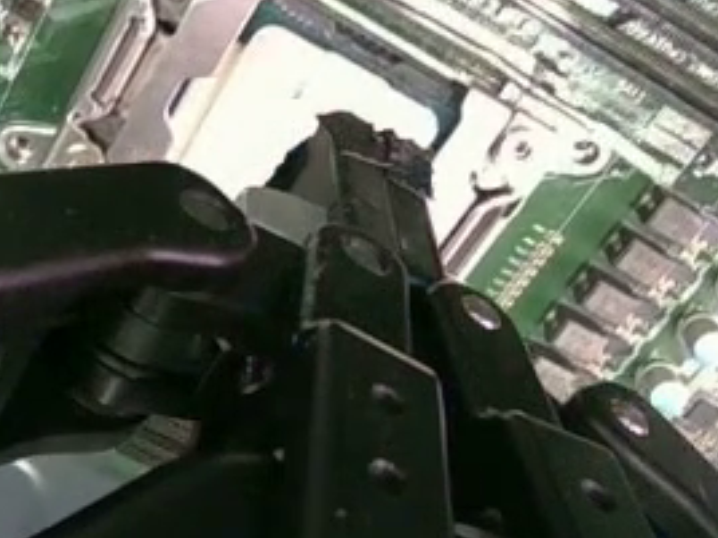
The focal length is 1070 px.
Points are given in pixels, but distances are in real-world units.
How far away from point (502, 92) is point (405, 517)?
13.1 centimetres

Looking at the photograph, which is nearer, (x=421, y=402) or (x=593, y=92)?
(x=421, y=402)

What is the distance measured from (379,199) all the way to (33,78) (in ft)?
0.295

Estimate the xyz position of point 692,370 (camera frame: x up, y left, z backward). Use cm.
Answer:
(-2.1, -7.0, -22.9)

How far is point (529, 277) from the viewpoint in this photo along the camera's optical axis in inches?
8.61

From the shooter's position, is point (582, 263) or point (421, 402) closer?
point (421, 402)

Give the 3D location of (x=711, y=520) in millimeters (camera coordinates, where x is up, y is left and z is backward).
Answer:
(-25, -35, -109)

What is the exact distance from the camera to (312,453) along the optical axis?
0.268ft

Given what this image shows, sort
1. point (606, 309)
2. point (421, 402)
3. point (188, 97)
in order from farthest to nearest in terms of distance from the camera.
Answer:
point (606, 309) → point (188, 97) → point (421, 402)

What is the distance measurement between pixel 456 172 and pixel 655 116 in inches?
1.52

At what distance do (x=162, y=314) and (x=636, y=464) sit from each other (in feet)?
0.169

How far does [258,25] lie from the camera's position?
0.615 ft

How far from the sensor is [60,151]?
0.200m

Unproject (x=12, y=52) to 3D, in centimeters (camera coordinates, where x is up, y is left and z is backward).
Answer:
(4.1, 6.5, -19.5)

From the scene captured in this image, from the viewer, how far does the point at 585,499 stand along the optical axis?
0.307 feet

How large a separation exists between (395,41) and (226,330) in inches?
3.83

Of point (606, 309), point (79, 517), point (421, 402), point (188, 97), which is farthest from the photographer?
point (606, 309)

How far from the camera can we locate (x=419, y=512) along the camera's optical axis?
8.1 cm

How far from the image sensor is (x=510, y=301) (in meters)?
0.221

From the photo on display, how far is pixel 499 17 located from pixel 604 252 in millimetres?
54

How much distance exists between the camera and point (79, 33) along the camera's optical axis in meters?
0.194

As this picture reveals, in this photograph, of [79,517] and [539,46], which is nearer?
[79,517]

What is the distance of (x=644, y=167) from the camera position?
0.684 feet
